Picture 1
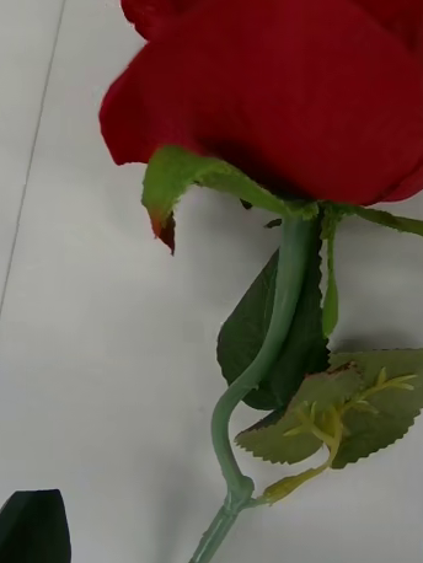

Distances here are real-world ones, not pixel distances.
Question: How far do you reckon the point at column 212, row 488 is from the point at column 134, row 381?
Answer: 4.4 cm

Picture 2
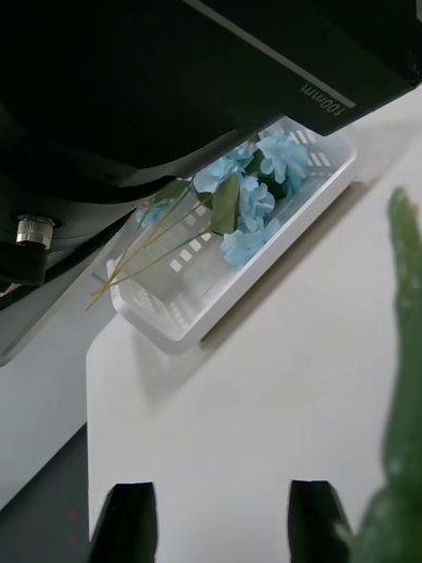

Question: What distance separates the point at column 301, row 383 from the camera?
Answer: 37.1 cm

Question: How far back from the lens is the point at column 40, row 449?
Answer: 250.0 cm

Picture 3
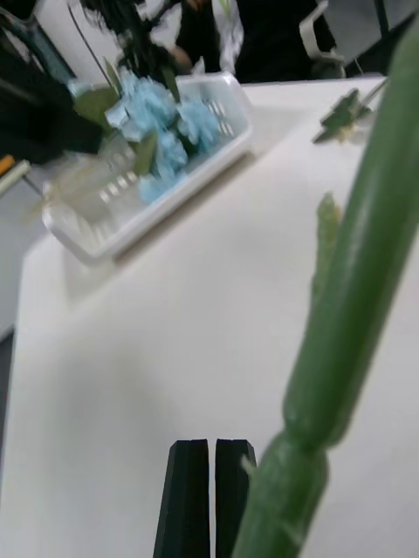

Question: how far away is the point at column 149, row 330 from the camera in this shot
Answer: 40.3 cm

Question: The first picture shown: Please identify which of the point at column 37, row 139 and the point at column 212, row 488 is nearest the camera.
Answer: the point at column 37, row 139

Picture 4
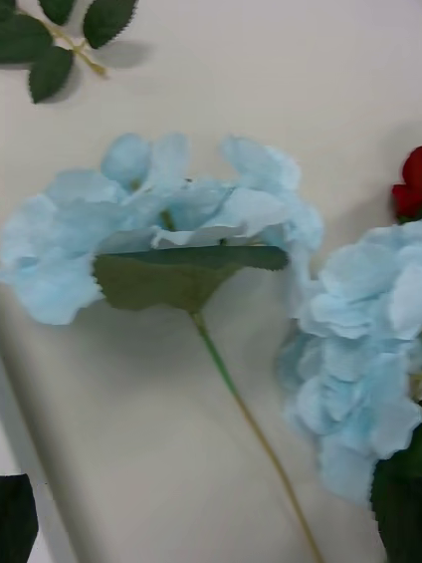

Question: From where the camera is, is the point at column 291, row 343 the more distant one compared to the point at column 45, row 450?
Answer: yep

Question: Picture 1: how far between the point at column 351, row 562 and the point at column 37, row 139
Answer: 16.3 cm

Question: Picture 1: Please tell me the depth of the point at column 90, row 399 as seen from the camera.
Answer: 15.8 cm

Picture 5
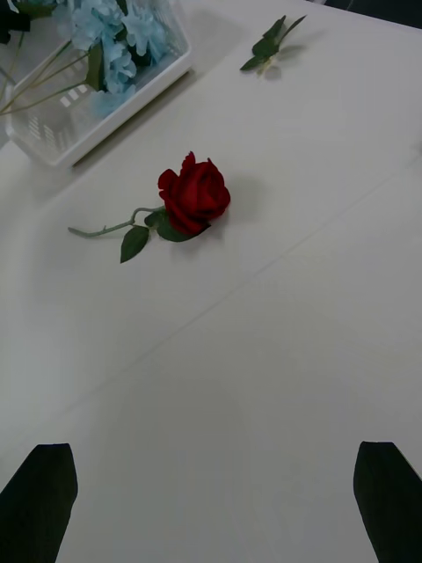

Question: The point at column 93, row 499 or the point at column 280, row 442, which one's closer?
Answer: the point at column 280, row 442

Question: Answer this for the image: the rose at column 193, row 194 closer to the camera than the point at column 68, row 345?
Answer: yep

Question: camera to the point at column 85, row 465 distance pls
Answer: 34.5 cm

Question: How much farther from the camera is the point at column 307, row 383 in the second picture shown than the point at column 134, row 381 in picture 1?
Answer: 21.3 cm

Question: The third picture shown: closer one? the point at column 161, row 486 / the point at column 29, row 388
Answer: the point at column 161, row 486

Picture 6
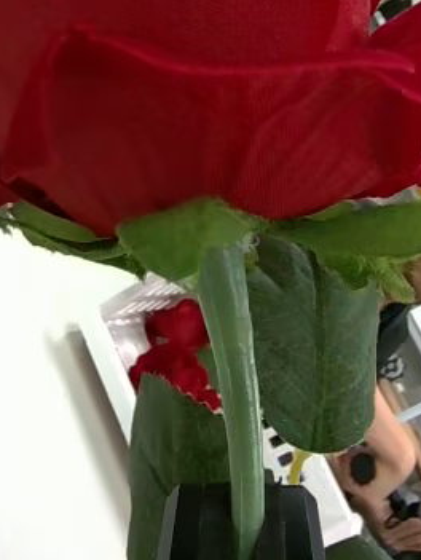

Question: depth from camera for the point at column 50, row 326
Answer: 60.5 cm

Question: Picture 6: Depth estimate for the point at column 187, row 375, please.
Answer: 64.6 cm

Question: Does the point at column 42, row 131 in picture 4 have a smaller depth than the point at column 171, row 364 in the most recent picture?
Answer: yep

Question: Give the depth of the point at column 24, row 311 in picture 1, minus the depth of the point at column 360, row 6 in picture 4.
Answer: -20.5 cm

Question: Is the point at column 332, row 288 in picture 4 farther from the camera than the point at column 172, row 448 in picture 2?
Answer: nope

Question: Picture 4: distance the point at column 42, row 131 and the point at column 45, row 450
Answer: 20.9 cm

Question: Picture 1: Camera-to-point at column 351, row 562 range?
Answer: 15.6 cm

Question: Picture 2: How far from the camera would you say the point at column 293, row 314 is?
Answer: 45.2 cm

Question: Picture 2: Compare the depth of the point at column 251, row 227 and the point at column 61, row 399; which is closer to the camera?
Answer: the point at column 251, row 227

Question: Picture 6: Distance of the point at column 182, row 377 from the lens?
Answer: 63.9 cm

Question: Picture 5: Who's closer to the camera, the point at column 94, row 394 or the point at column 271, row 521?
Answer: the point at column 271, row 521

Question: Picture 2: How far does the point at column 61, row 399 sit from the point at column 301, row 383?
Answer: 235.9 cm

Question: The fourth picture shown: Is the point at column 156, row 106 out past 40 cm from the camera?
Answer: nope

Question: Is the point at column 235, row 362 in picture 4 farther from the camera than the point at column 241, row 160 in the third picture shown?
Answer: nope

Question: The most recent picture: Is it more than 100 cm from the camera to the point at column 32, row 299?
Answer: nope

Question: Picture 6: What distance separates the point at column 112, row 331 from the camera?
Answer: 69.2 cm

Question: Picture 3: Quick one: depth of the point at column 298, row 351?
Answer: 28.1 cm

